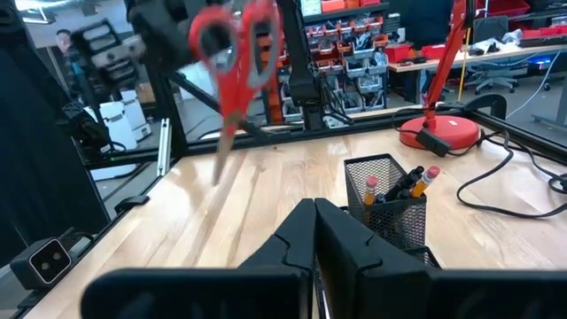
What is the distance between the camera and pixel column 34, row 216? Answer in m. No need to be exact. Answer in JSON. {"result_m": 1.84}
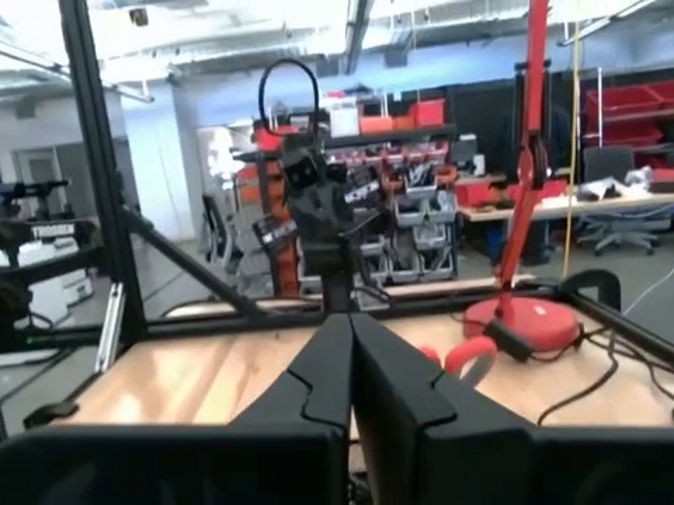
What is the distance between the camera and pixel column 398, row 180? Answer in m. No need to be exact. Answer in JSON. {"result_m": 2.43}
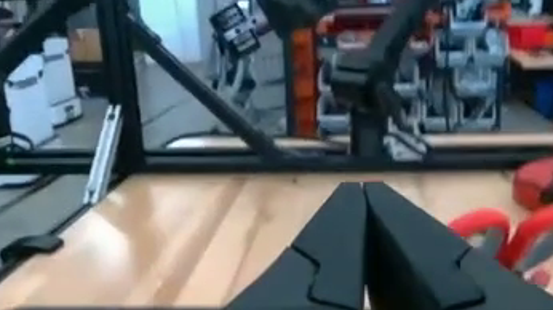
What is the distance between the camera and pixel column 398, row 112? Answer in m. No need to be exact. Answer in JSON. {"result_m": 0.74}
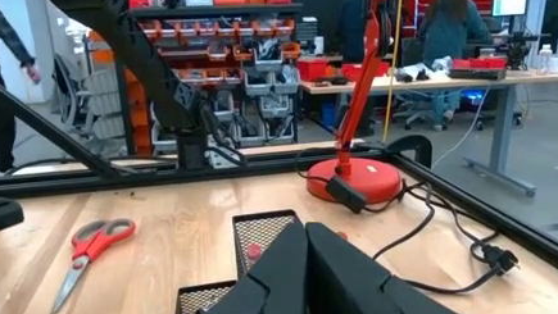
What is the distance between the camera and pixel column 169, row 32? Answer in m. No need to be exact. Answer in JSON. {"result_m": 2.31}
